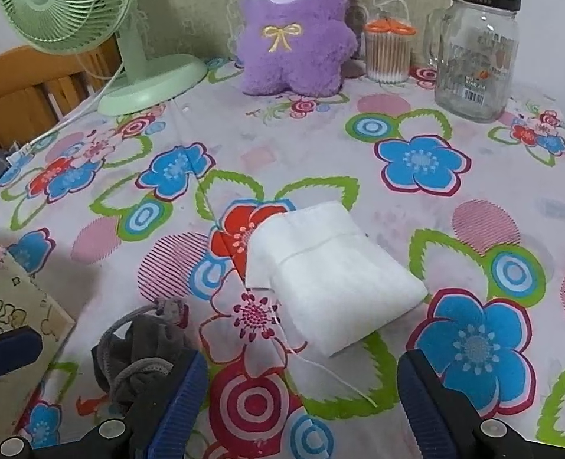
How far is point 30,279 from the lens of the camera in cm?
18.3

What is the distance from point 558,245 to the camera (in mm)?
213

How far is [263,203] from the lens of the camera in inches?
10.95

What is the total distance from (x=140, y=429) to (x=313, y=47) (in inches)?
15.11

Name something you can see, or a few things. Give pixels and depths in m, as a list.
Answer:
- bag (337, 282): 0.188 m

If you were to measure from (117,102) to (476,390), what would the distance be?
20.27 inches

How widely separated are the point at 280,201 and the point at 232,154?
0.085 meters

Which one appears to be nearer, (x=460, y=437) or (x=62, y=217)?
(x=460, y=437)

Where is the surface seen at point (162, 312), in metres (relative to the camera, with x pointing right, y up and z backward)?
(-0.069, -0.046, -0.197)

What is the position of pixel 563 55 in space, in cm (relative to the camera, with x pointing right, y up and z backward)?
(36.8, 24.7, -33.7)

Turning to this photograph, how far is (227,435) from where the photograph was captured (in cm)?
16.1

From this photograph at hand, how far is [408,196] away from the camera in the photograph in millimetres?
264

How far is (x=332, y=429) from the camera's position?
0.158 metres

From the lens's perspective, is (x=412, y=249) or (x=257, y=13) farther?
(x=257, y=13)

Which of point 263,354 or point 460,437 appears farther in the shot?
point 263,354

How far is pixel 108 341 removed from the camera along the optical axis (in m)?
0.174

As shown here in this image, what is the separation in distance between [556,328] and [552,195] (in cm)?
13.5

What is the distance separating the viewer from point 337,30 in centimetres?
36.0
